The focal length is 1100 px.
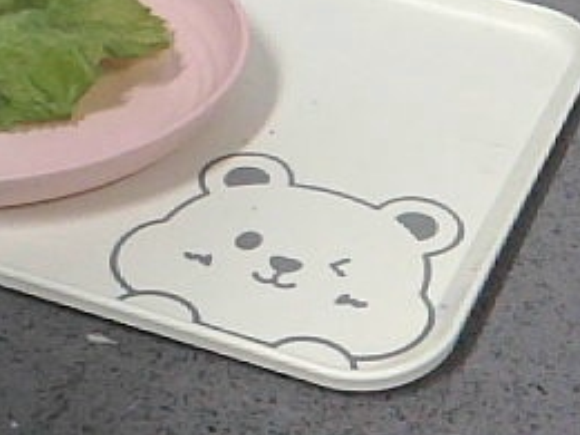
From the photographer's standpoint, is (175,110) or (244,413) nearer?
(244,413)

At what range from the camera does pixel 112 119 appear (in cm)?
45.5

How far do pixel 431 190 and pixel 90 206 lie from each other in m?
0.126

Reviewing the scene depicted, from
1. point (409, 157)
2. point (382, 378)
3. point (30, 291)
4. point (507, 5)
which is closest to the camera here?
point (382, 378)

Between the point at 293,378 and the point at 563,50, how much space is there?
245mm

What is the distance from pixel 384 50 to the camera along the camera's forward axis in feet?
1.689

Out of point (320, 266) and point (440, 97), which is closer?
point (320, 266)

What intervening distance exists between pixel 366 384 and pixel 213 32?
210 mm

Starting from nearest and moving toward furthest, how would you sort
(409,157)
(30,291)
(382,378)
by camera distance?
(382,378), (30,291), (409,157)

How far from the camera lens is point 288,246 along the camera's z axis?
1.315ft

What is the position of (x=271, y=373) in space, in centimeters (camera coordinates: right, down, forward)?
(-0.6, 4.9, 35.3)

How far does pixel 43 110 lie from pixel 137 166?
1.98 inches

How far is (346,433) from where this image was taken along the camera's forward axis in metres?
0.333

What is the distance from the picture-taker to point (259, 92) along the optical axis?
48.2cm

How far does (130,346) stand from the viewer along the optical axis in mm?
364

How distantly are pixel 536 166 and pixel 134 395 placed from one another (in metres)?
0.178

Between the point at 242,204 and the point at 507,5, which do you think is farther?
the point at 507,5

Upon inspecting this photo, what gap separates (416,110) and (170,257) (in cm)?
13.7

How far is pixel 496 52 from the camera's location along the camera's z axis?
20.32 inches

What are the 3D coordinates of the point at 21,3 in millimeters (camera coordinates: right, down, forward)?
(-110, -89, 498)

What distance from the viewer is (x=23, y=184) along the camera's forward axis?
0.400 meters

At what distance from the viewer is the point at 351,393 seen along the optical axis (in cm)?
34.6

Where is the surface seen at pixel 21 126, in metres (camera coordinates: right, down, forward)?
(-0.101, -0.034, 0.449)
